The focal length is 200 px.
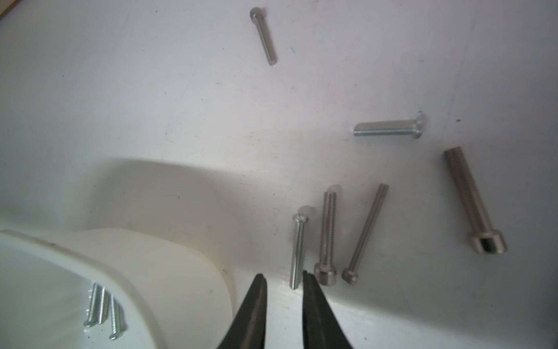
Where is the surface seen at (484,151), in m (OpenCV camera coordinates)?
(0.105, -0.011, 0.099)

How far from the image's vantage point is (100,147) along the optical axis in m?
0.174

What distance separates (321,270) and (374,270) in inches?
1.19

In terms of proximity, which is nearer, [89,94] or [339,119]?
[339,119]

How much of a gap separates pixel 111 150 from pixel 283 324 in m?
0.189

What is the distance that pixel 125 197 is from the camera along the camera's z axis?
0.538 ft

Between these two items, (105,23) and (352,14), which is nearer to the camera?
(352,14)

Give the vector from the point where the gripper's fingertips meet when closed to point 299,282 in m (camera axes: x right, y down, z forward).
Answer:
(0.012, 0.012, 0.027)

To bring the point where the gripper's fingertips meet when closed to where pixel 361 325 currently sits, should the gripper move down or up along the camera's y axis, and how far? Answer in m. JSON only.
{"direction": "down", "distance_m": 0.030}

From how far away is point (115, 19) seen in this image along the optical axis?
17.6 centimetres

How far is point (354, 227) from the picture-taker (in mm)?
115

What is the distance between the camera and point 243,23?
0.139m

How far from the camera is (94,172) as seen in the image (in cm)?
17.5

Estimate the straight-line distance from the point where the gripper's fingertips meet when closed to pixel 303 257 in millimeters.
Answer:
30

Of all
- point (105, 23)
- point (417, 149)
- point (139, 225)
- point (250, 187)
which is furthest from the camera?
point (105, 23)

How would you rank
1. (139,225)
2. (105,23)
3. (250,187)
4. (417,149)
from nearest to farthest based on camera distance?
(417,149) → (250,187) → (139,225) → (105,23)

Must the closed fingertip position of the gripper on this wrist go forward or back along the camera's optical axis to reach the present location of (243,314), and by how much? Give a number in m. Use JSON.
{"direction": "back", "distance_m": 0.025}

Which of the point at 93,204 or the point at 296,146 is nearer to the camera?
the point at 296,146

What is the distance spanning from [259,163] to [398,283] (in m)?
0.104

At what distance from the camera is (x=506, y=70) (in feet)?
0.320

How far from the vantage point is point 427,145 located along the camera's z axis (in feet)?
0.347

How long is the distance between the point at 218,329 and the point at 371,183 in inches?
4.54

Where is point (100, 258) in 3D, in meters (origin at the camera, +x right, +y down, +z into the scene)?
(-0.082, 0.036, 0.090)

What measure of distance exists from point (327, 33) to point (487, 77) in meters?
0.087

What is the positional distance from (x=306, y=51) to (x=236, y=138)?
0.230ft

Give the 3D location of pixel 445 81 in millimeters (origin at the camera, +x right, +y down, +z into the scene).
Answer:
(89, -46, 104)

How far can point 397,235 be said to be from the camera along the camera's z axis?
109 millimetres
